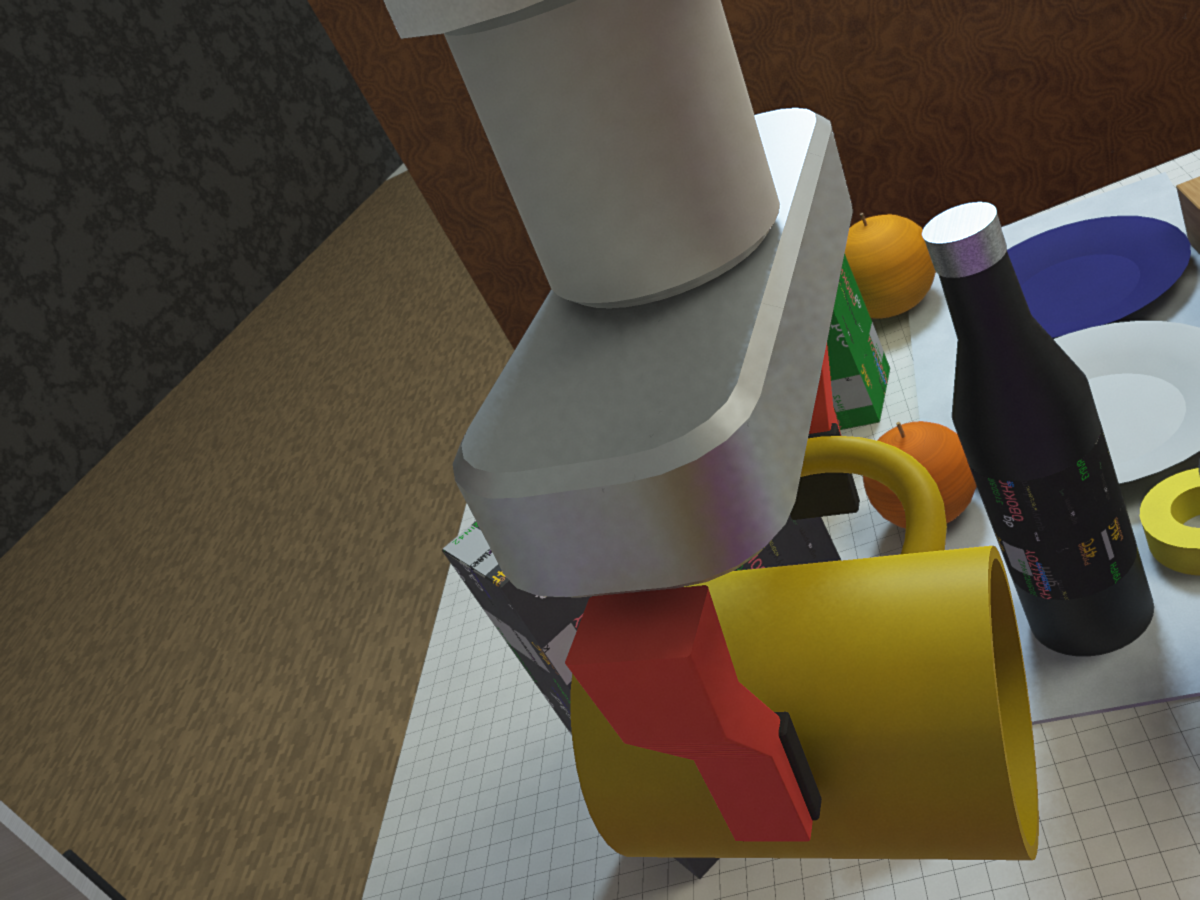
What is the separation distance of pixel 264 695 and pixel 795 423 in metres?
2.195

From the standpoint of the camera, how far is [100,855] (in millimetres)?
2046

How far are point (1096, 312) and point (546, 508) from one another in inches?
27.22

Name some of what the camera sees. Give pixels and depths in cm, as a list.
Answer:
- bottle (1036, 450): 49.1 cm
- plate (1097, 269): 80.9 cm

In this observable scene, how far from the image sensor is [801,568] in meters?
0.276

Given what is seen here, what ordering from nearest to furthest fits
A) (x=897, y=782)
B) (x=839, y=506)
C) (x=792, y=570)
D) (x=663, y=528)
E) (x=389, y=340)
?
1. (x=663, y=528)
2. (x=897, y=782)
3. (x=792, y=570)
4. (x=839, y=506)
5. (x=389, y=340)

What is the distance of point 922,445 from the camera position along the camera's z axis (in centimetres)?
65.0

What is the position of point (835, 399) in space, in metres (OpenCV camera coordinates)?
(0.164, -0.035, 0.792)

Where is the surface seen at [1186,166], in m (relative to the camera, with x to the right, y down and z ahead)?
(0.453, -0.219, 0.876)

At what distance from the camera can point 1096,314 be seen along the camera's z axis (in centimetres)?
76.5

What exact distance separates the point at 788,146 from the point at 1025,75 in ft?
3.053

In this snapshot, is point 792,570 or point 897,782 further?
point 792,570

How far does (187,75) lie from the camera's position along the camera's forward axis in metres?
4.468

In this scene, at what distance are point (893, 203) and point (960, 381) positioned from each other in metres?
0.692

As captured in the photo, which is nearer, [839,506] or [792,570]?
[792,570]

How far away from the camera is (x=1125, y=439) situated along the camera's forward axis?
2.160 ft

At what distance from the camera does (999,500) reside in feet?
1.702

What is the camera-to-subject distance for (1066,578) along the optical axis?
0.529m
